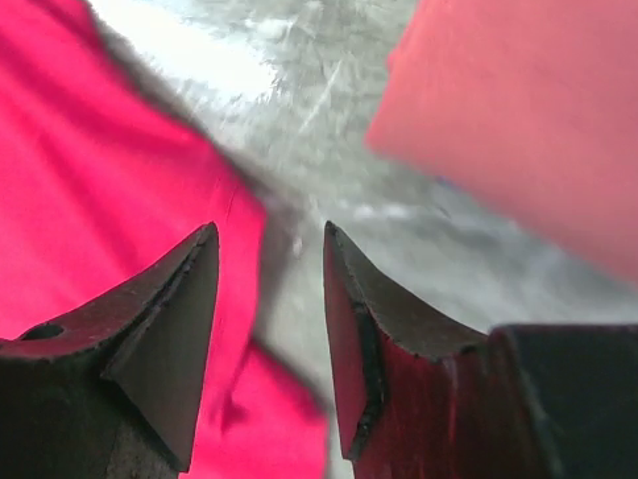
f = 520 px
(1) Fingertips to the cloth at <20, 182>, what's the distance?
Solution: Approximately 142 millimetres.
